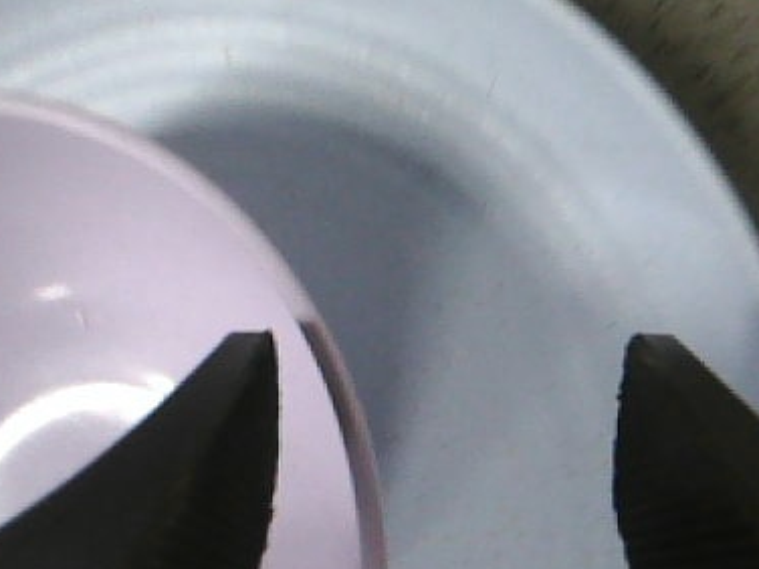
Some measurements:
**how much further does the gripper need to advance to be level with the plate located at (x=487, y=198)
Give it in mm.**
roughly 71 mm

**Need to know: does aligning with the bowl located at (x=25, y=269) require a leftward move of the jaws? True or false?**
true

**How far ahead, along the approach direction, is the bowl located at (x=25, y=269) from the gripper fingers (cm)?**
roughly 6.0 cm

